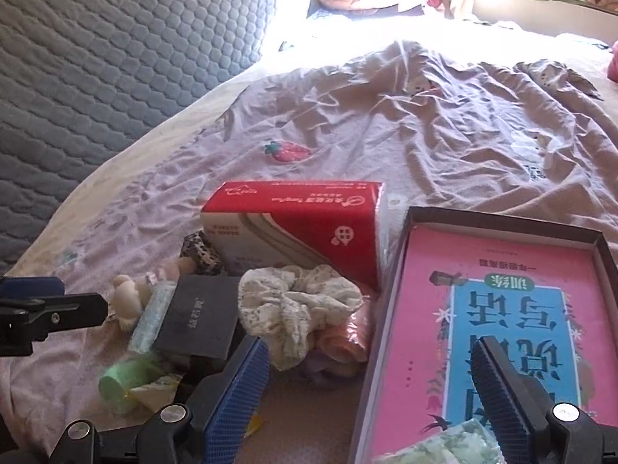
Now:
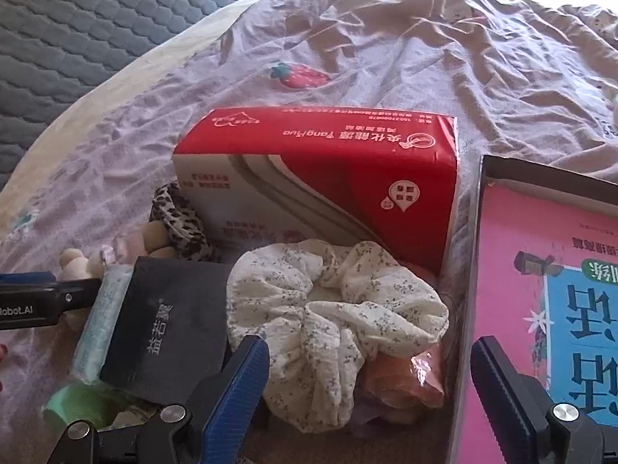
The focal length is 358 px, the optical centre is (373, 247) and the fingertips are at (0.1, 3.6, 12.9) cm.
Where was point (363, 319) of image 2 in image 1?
[312, 299]
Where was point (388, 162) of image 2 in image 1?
[334, 215]
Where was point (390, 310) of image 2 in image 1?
[329, 296]
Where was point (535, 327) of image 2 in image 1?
[441, 318]
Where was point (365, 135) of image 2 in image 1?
[321, 199]
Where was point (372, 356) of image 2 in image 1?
[322, 324]
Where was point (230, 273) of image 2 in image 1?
[240, 280]
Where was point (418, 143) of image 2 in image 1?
[353, 202]
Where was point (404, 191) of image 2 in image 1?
[344, 233]
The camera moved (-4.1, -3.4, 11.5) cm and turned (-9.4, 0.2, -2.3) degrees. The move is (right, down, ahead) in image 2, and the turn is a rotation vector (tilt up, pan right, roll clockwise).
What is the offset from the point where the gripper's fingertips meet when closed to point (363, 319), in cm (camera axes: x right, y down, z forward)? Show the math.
Same point in image 1: (312, 299)
Lens distortion: small
With the camera's turn undone = (312, 299) rotated by (9.4, -0.2, 2.3) degrees = (310, 237)
Shift in y = 237 − 319 = -82 px
Pixels from centre = 237 − 247 = -10 px
Depth = (focal length × move down − pixels from centre × move ahead) ÷ shift = (358 × (-3.4) − (-10) × 11.5) ÷ (-82) = (-1217.2 − (-115)) ÷ (-82) = -1102.2 ÷ (-82) = 13.4 cm
Right of the camera = (x − centre x) × depth ÷ focal length = (363 − 373) × 13.4 ÷ 358 = -0.4 cm
Down from the camera = (y − centre y) × depth ÷ focal length = (319 − 247) × 13.4 ÷ 358 = 2.7 cm
Offset = (right, down, depth) − fingertips = (-0.4, 2.7, 13.4) − (0.1, 3.6, 12.9) = (-0.5, -0.9, 0.5) cm
If I closed now, would that point be between the fingertips? maybe
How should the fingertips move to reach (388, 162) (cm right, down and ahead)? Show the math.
Same point in image 1: (334, 215)
Lens distortion: small
With the camera's turn undone = (334, 215) rotated by (9.4, -0.2, 2.3) degrees = (334, 153)
Shift in x = 334 − 388 = -54 px
Pixels from centre = 334 − 373 = -39 px
Depth = (focal length × move right − pixels from centre × move ahead) ÷ shift = (358 × (-4.1) − (-39) × 11.5) ÷ (-54) = (-1467.8 − (-448.5)) ÷ (-54) = -1019.3 ÷ (-54) = 18.9 cm
Right of the camera = (x − centre x) × depth ÷ focal length = (388 − 373) × 18.9 ÷ 358 = 0.8 cm
Down from the camera = (y − centre y) × depth ÷ focal length = (162 − 247) × 18.9 ÷ 358 = -4.5 cm
Offset = (right, down, depth) − fingertips = (0.8, -4.5, 18.9) − (0.1, 3.6, 12.9) = (0.7, -8.1, 6.0) cm
If I closed now, would that point be between the fingertips? no
